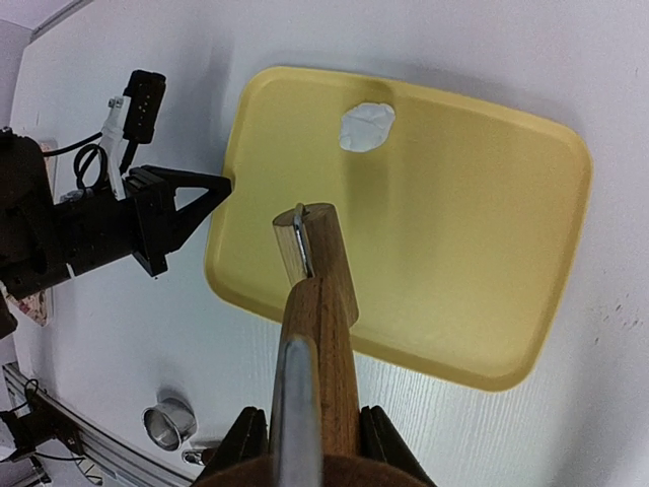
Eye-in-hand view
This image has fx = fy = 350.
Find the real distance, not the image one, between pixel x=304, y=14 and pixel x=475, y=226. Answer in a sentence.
In the real scene, pixel x=304, y=14 and pixel x=475, y=226 are separated by 24.7 centimetres, point to point.
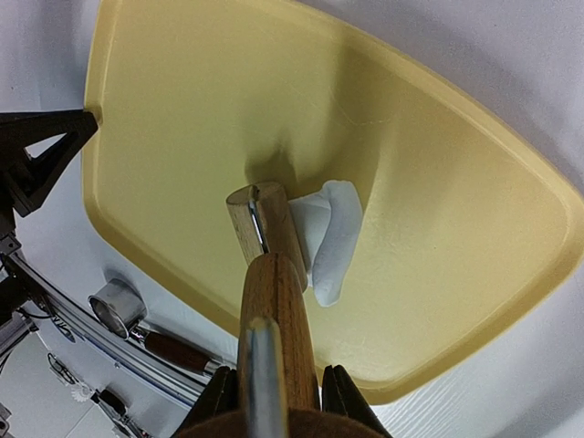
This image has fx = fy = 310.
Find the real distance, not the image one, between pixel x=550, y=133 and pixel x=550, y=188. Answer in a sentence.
In the real scene, pixel x=550, y=133 and pixel x=550, y=188 are separated by 2.6 centimetres, point to point.
